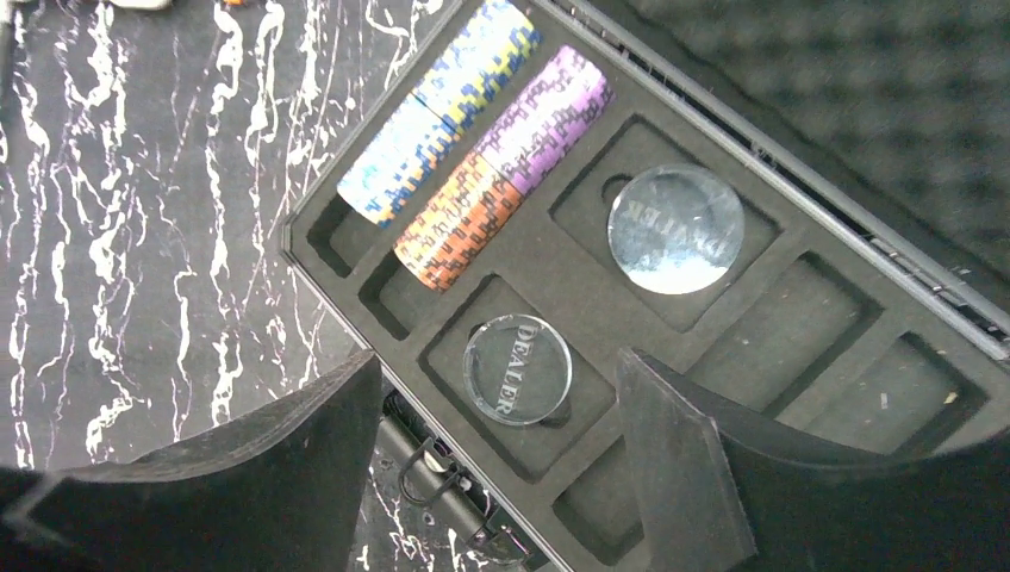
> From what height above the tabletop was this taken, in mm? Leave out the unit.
310
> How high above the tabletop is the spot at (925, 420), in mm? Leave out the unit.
30
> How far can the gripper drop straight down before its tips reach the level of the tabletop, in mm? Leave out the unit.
167
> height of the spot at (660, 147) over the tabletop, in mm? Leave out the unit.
40
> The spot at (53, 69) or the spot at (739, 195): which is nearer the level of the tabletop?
spot at (53, 69)
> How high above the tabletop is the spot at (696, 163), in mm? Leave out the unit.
44
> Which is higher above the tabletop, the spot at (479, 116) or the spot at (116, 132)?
spot at (479, 116)
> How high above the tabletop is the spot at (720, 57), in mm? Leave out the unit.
52
